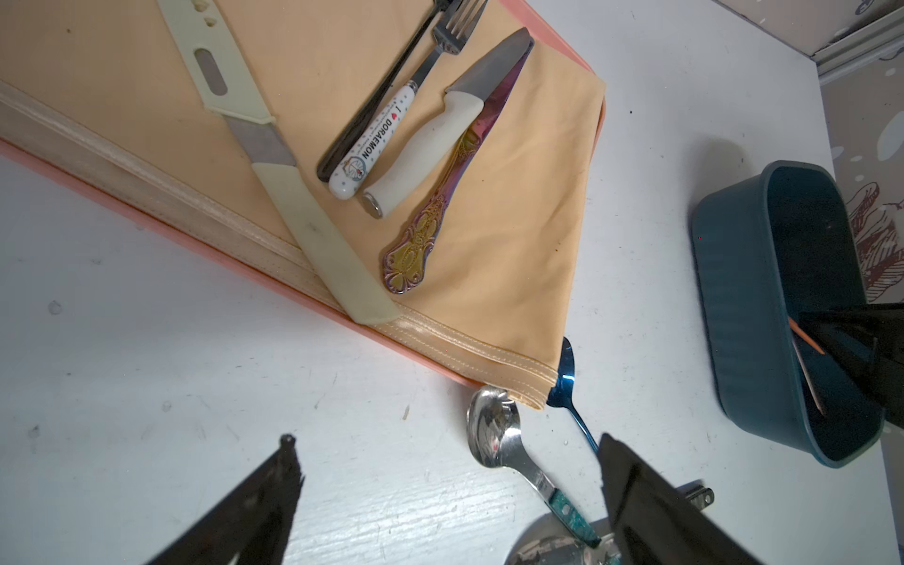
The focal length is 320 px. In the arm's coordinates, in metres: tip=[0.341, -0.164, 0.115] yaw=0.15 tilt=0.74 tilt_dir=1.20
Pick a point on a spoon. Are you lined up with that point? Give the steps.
Spoon: pixel (494, 420)
Going straight down, the gripper lands at: (379, 395)
Offset right in the picture ≈ 0.066 m
Offset up in the picture ≈ -0.015 m
Picture right, in the arm's axes = (cos(yaw), sin(yaw)) = (cos(0.15), sin(0.15)) = (0.989, 0.149)
Picture up, in the arm's axes = (-sin(yaw), cos(yaw)) = (-0.149, 0.989)
Move = offset right × picture right + offset up × picture up = 0.066 × (0.989, 0.149) + (-0.015) × (-0.149, 0.989) = (0.068, -0.005) m
Target = tip + move = (0.341, -0.164) + (0.068, -0.005) = (0.409, -0.169) m
Distance to move = √(0.068² + (-0.005)²) = 0.068 m
Lined up (within 0.02 m)? 0.068 ≥ 0.02, so no
